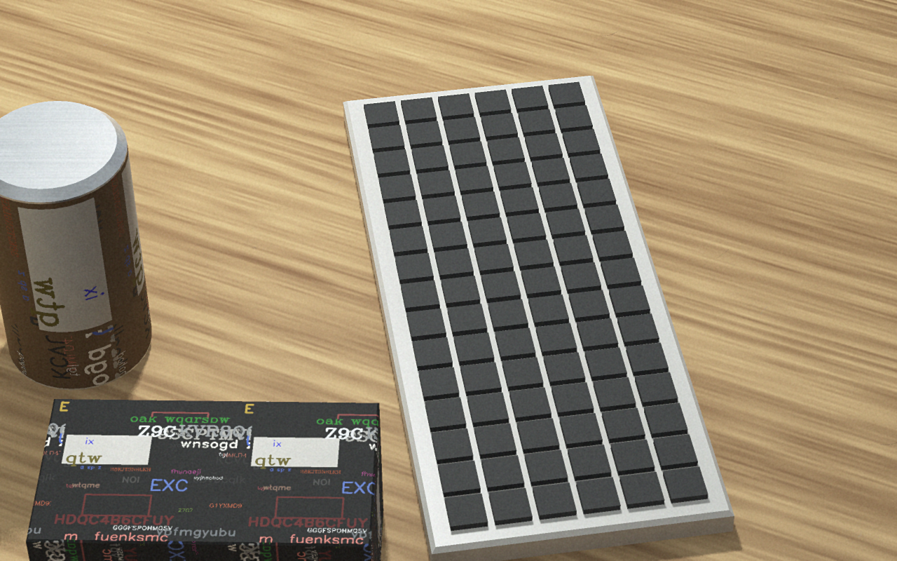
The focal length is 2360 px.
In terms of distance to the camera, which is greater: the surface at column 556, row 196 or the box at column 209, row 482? The surface at column 556, row 196.
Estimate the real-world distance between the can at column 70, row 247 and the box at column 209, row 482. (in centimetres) 13.4 cm.
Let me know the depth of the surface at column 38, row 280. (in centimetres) 102.1 cm.
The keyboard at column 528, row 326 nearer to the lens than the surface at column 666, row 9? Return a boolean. True
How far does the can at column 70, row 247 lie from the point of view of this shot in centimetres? 100.9 cm.
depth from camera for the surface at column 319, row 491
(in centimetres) 93.7 cm.
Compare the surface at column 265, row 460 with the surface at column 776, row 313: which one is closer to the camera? The surface at column 265, row 460.
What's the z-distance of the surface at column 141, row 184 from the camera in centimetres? 117.6 cm.
